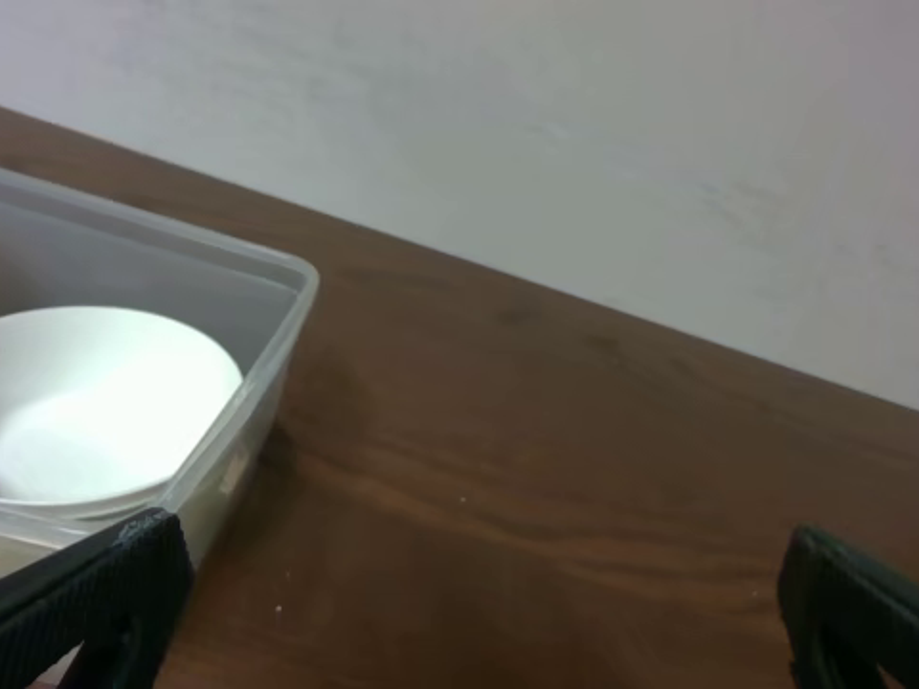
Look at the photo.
**How far sideways must you move the gripper to be aligned with the white bowl at [52, 410]? Answer in a sentence.**
It's 17.8 centimeters to the left.

**What depth does the camera see the white bowl at [52, 410] at? Answer in a sentence.**
It's about 25.8 centimeters away.

